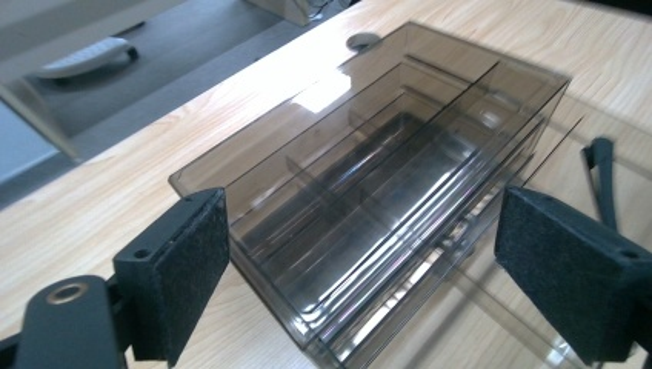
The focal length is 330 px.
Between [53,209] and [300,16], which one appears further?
[300,16]

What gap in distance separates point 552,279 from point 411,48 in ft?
0.846

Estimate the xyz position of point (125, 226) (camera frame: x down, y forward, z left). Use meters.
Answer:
(0.039, 0.305, 0.185)

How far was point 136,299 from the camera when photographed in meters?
0.061

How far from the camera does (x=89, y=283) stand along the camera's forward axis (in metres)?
0.060

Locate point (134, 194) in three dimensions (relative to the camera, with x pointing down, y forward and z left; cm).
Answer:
(1.0, 32.7, 18.9)

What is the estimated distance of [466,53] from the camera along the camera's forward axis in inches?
10.00

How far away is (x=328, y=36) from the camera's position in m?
0.467

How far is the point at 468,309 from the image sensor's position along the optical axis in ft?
0.772

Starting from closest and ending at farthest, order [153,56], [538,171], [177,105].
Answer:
1. [538,171]
2. [177,105]
3. [153,56]

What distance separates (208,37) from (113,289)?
1.793 meters

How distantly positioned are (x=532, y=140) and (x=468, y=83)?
67 mm

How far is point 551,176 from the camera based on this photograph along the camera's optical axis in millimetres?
294

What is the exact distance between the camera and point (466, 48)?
0.252 metres

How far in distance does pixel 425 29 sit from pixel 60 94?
1.732 meters

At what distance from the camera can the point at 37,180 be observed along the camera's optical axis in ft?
3.736

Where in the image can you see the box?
(385,185)

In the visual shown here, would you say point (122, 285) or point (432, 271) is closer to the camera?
point (122, 285)
